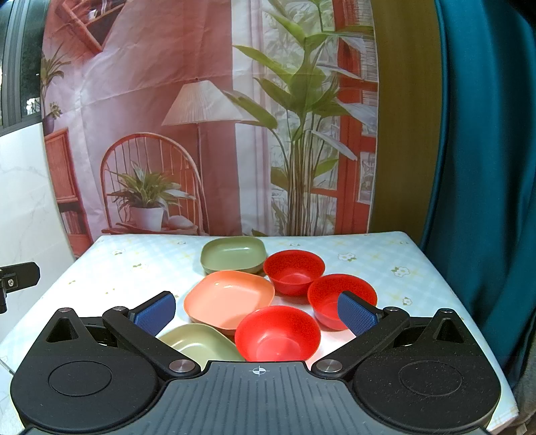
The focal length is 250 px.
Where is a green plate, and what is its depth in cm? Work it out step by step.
Pixel: (241, 253)
Endpoints: (200, 255), (266, 254)
Size in pixels = √((266 − 200)² + (255 − 254)²) = 66 px
Physical size ≈ 15.2 cm
Depth = focal length × physical size ÷ size in pixels = 250 × 15.2 ÷ 66 = 57.6 cm
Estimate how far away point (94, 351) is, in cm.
5.4
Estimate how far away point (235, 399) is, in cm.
4.6
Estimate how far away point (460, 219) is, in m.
0.389
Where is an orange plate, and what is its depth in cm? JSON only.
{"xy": [224, 296], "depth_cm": 46.6}
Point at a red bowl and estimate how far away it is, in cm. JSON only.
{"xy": [278, 333], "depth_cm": 36.8}
